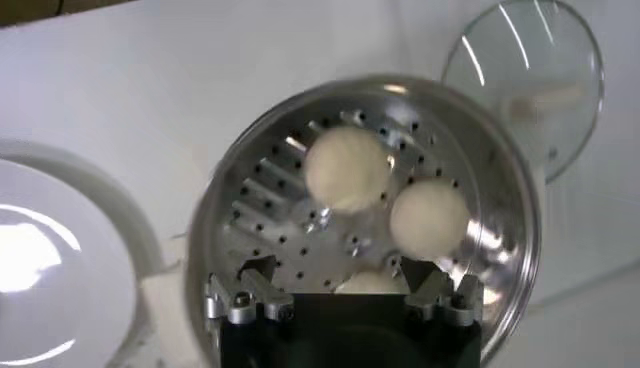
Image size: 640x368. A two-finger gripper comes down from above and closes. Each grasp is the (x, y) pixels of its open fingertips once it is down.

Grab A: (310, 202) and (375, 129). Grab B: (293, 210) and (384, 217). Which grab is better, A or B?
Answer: A

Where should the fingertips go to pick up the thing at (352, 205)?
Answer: [[322, 213], [368, 123]]

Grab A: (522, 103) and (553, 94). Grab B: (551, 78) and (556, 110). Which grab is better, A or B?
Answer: B

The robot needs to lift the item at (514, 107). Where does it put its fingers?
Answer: [[535, 82], [539, 115]]

